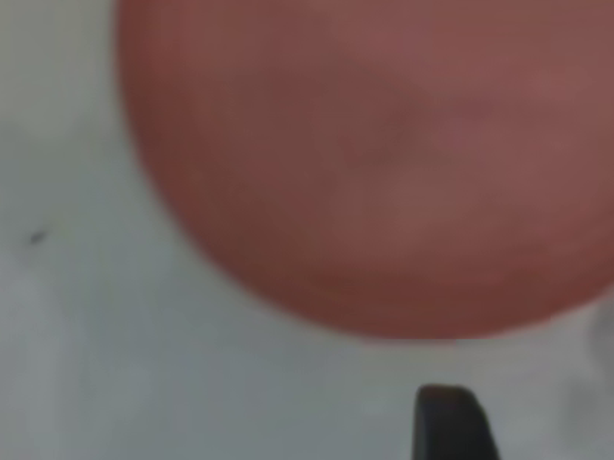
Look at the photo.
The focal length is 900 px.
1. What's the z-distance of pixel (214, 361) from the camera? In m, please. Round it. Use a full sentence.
Seen from the camera, pixel (214, 361) lies at a depth of 0.30 m.
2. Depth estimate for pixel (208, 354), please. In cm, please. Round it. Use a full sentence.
Along the camera's viewing axis, pixel (208, 354) is 30 cm out.
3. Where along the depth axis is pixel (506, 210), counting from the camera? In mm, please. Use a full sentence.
Pixel (506, 210) is at a depth of 260 mm.
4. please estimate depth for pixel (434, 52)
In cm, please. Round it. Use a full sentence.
The camera is separated from pixel (434, 52) by 27 cm.
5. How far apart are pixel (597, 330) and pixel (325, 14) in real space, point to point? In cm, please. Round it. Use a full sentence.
Taking depth into account, pixel (597, 330) and pixel (325, 14) are 12 cm apart.
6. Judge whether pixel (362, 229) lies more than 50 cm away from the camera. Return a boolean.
false
